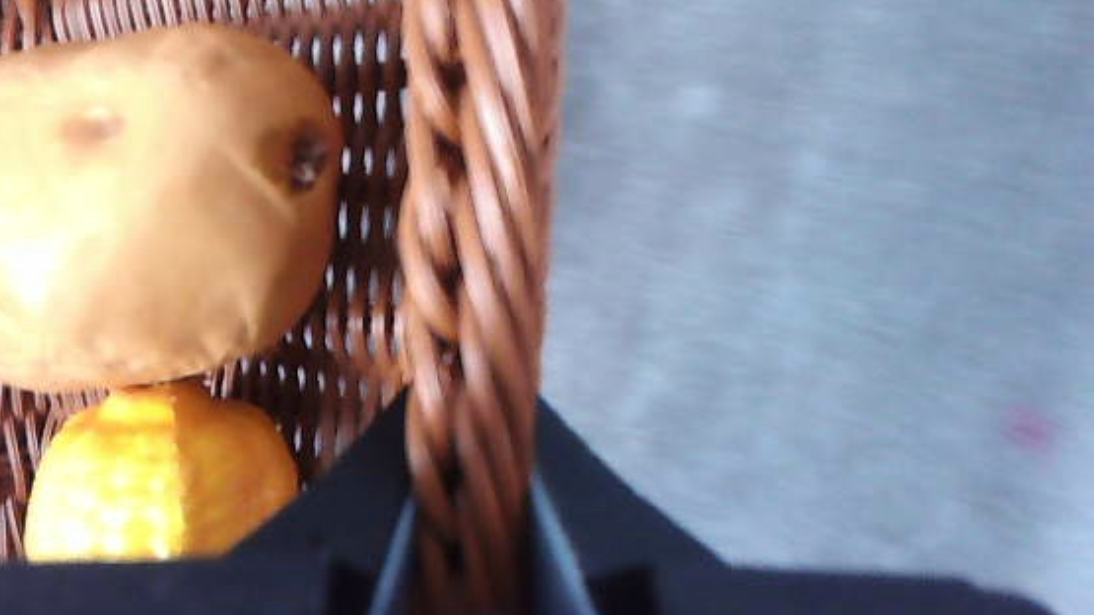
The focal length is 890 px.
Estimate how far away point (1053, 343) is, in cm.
22.4
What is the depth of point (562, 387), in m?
0.28
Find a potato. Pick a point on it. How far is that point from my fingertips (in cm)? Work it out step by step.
Where the fingertips would meet: at (478, 391), depth ~ 13.4 cm
Potato: at (93, 213), depth ~ 13.2 cm
Forward = object depth - fingertip depth = 13.2 - 13.4 = -0.2 cm
Right of the fingertips ~ -5.7 cm
Down from the fingertips ~ -2.7 cm
Straight-line distance = sqrt(forward**2 + right**2 + down**2) = sqrt((-0.2)**2 + (-5.7)**2 + (-2.7)**2) = 6.3 cm
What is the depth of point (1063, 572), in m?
0.21
